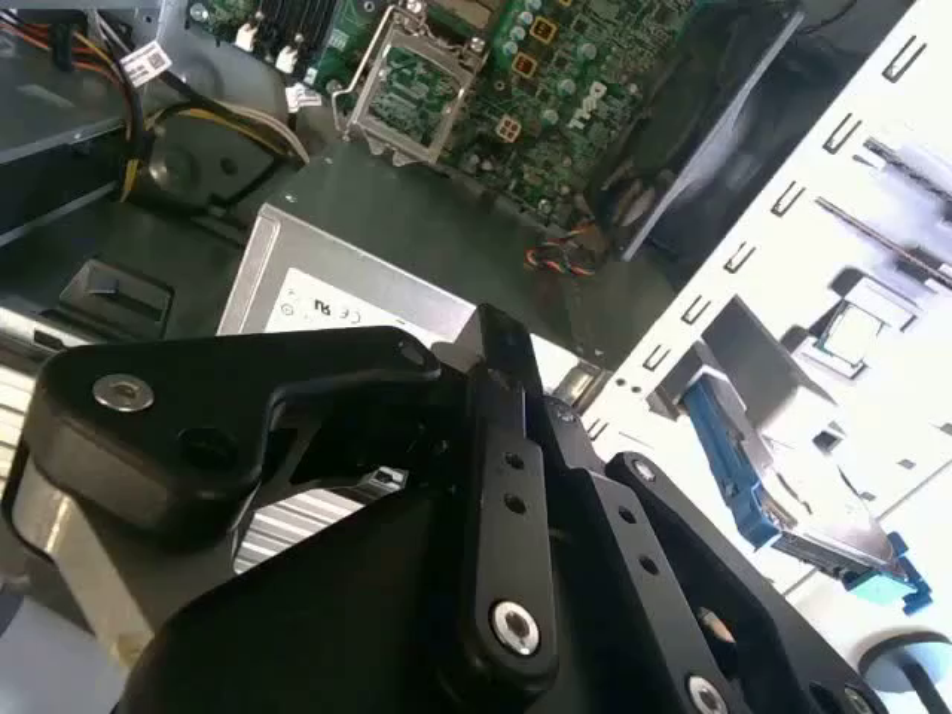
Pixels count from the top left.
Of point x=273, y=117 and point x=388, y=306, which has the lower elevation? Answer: Point x=273, y=117 is lower.
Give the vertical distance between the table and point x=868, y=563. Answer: Its height is 15.0 cm.
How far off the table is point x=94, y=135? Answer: Its height is 7.3 cm.
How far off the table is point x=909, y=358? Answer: It's 0.0 cm up.
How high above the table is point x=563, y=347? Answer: It's 15.1 cm up.
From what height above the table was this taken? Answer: It's 34.4 cm up.
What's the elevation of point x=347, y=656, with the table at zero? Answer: Its height is 31.2 cm.
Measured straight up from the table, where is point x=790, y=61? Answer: Its height is 14.1 cm.
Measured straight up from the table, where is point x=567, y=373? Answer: Its height is 15.3 cm.
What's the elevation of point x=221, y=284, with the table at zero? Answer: It's 4.6 cm up.
